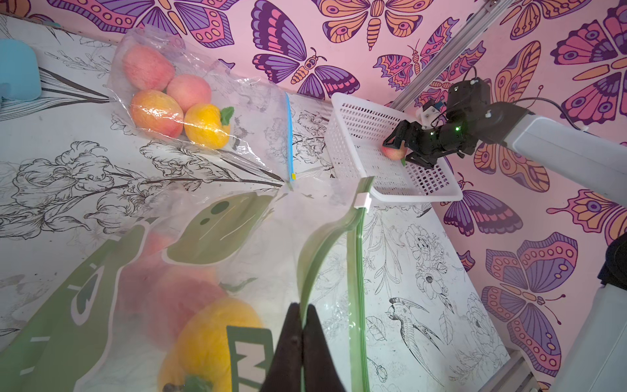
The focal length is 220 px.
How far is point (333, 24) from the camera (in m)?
0.521
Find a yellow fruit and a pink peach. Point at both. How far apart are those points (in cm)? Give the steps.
Yellow fruit: at (205, 131), depth ~ 34.5 cm
Pink peach: at (188, 87), depth ~ 36.2 cm
Offset across the image ~ 8.1 cm
Depth offset = 36.2 - 34.5 = 1.7 cm
Straight-line distance = sqrt(offset across the image**2 + depth offset**2) = sqrt(8.1**2 + 1.7**2) = 8.3 cm
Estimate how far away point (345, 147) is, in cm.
47.0
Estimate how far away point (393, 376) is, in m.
0.360
